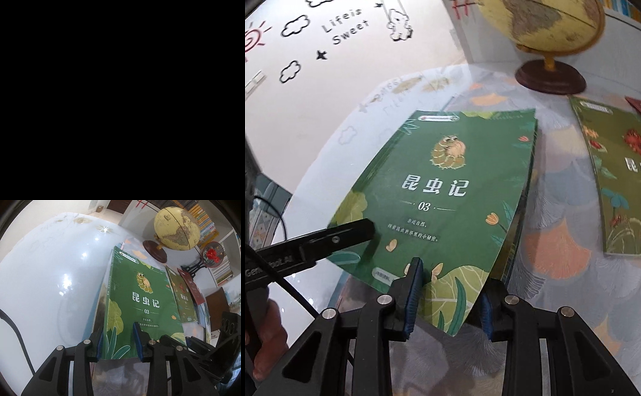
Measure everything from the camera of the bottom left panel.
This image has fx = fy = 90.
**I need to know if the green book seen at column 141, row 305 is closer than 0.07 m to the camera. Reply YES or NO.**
NO.

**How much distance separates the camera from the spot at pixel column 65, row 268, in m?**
0.154 m.

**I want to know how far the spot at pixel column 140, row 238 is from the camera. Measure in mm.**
357 mm.

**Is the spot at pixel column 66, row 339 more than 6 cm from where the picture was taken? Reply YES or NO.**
YES.

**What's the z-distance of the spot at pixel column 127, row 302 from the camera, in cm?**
14.0 cm.

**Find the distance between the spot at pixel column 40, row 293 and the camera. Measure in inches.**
4.6 in.

